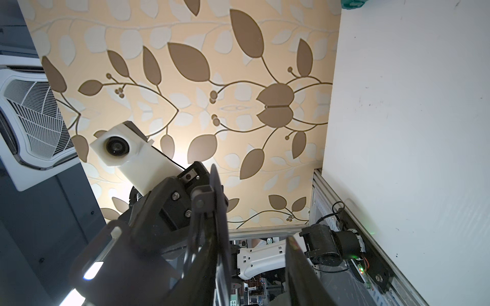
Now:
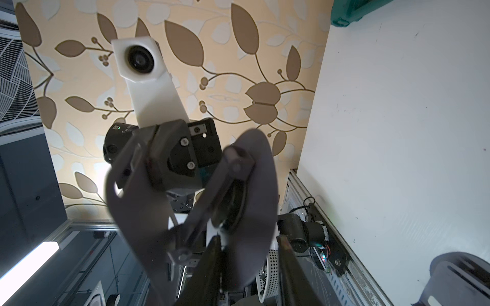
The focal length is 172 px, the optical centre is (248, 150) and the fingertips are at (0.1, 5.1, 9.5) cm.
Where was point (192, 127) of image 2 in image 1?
[183, 176]
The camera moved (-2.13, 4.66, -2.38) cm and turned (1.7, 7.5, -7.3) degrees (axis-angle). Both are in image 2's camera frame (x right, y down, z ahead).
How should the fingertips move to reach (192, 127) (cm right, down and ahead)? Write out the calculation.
Match in image 1: (183, 176)
Lens distortion: small
Without the rotation = (183, 176) rotated by (-1.7, -7.5, 7.3) degrees = (152, 172)
Parallax in y = 172 - 127 = 45 px
Pixels from centre = 172 - 150 = 22 px
Depth = (focal length * move down - pixels from centre * move ahead) / parallax = (172 * 4.66 - 22 * (-2.38)) / 45 = (801.52 - (-52.36)) / 45 = 853.88 / 45 = 19.0 cm
Right of the camera ≈ -6.2 cm
Down from the camera ≈ -2.3 cm
Offset = (right, down, depth) - fingertips = (-6.2, -2.3, 19.0) - (0.1, 5.1, 9.5) = (-6.3, -7.4, 9.5) cm
Between the fingers? no
